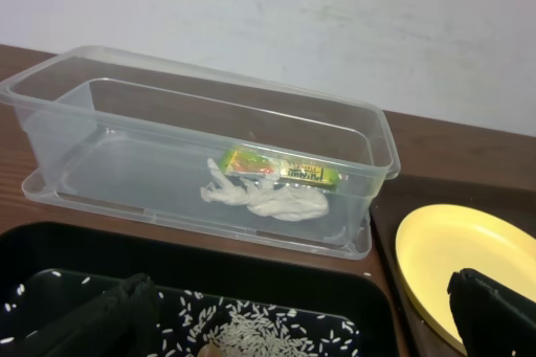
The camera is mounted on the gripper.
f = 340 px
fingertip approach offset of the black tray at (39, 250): 11.5 centimetres
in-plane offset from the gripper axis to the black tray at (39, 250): Left 18.3 centimetres / down 8.3 centimetres
